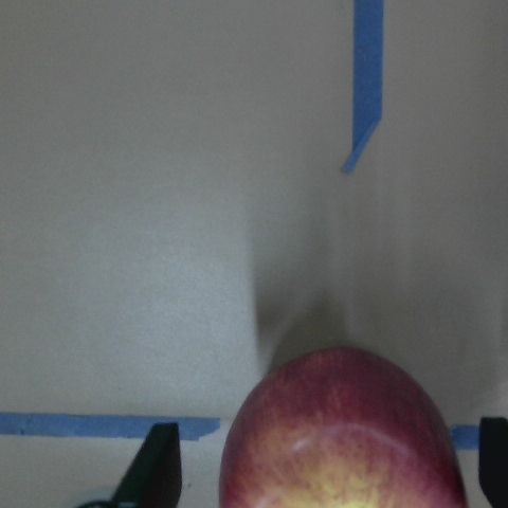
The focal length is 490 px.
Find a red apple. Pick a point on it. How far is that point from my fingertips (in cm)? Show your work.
Where the fingertips would meet: pixel (327, 434), depth ≈ 16.0 cm
Red apple: pixel (338, 429), depth ≈ 13.0 cm
Ahead = object depth - fingertip depth = 13.0 - 16.0 = -3.0 cm
Right of the fingertips ≈ 0.1 cm
Down from the fingertips ≈ -1.3 cm
Straight-line distance = √(ahead² + right² + down²) = √((-3.0)² + 0.1² + (-1.3)²) = 3.3 cm
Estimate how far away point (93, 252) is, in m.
0.18
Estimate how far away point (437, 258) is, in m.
0.17
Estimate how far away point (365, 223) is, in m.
0.17
